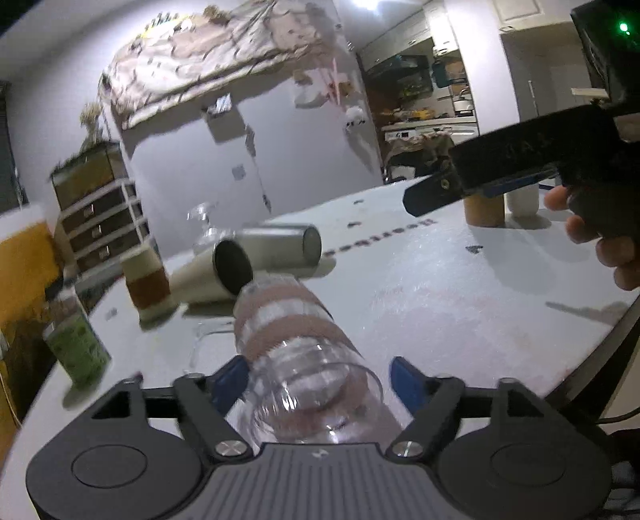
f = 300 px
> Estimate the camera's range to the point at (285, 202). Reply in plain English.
The camera depth at the point at (285, 202) is 51.0in.
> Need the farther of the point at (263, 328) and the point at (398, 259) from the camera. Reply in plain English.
Of the point at (263, 328) and the point at (398, 259), the camera is farther from the point at (398, 259).
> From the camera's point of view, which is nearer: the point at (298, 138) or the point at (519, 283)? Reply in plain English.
The point at (298, 138) and the point at (519, 283) differ in depth, and the closer of them is the point at (519, 283).
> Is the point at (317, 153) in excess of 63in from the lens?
nope
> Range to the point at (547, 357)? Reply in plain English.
The point at (547, 357) has a depth from the camera of 6.7in.
